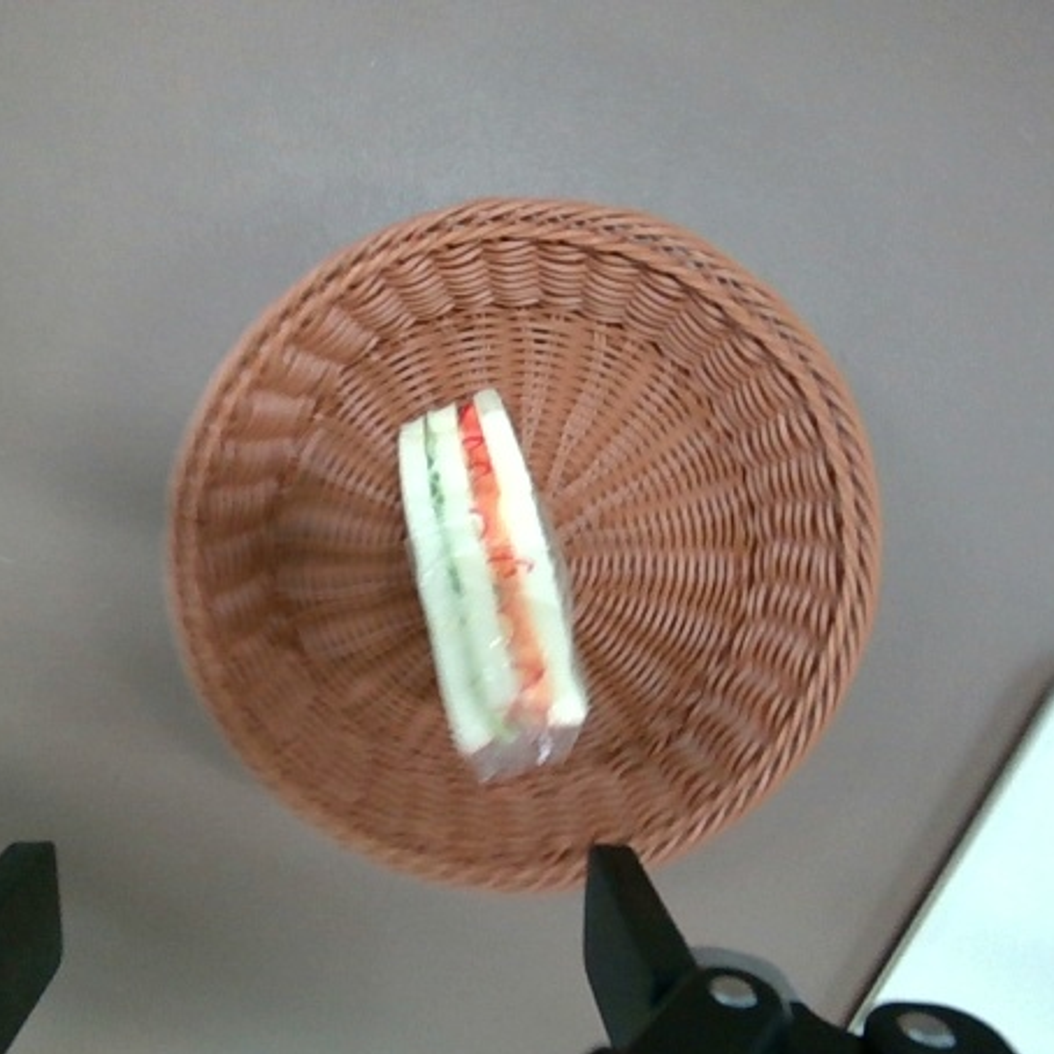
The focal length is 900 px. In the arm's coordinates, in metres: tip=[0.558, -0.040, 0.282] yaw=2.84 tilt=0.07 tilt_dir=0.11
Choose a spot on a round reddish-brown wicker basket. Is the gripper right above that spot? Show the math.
Round reddish-brown wicker basket: at (737, 674)
Spot straight below the gripper: (402, 574)
Offset right in the picture ≈ 0.152 m
Offset up in the picture ≈ -0.046 m
Picture right, in the arm's axes = (cos(yaw), sin(yaw)) = (cos(2.84), sin(2.84)) = (-0.955, 0.297)
Picture up, in the arm's axes = (-sin(yaw), cos(yaw)) = (-0.297, -0.955)
Move = offset right × picture right + offset up × picture up = 0.152 × (-0.955, 0.297) + (-0.046) × (-0.297, -0.955) = (-0.131, 0.089) m
Target = tip + move = (0.558, -0.040) + (-0.131, 0.089) = (0.427, 0.049) m
Distance to move = √((-0.131)² + 0.089²) = 0.158 m
Lined up (within 0.02 m)? 0.158 ≥ 0.02, so no
